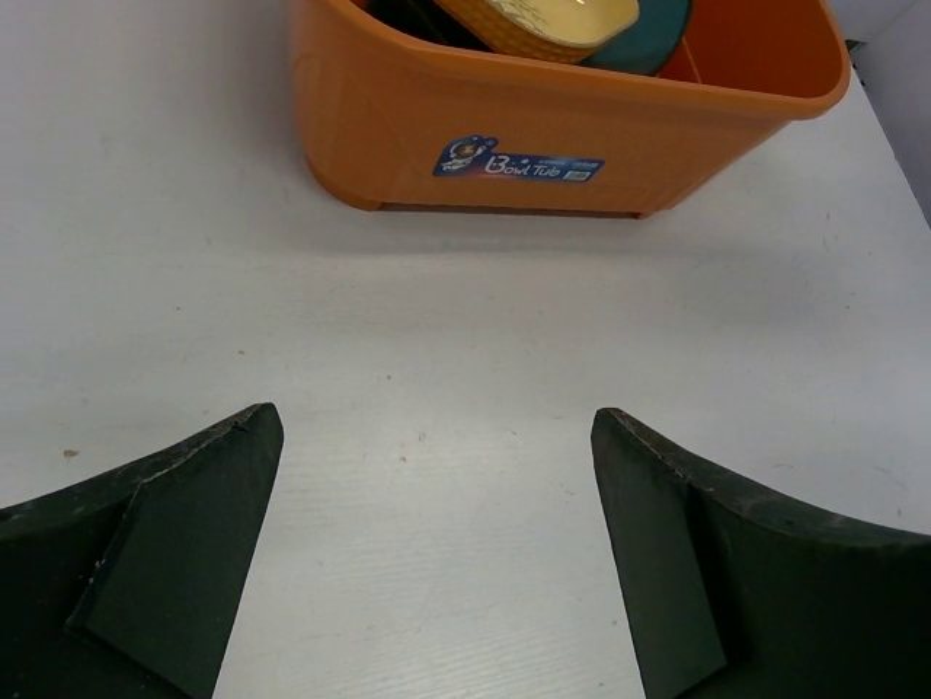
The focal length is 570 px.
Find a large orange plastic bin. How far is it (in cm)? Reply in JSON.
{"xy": [386, 101], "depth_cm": 30.2}
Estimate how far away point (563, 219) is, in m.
0.481
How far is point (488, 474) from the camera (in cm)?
38.2
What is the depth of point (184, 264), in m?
0.365
